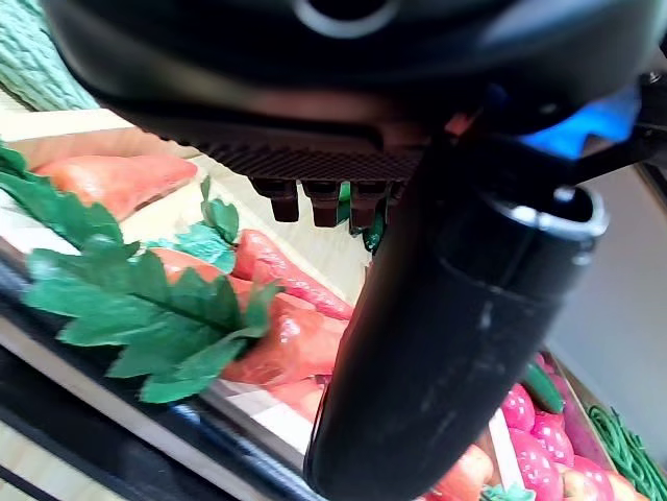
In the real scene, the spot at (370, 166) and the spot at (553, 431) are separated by 44.3 centimetres, point to point.
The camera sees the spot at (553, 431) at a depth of 37.5 centimetres.
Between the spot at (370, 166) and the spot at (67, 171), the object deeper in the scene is the spot at (67, 171).
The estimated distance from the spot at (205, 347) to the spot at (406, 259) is 8.9 centimetres.
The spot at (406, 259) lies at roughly 5.0 centimetres from the camera.
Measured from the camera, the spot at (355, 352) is 5.9 centimetres away.
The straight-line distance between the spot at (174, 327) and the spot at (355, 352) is 7.6 centimetres.
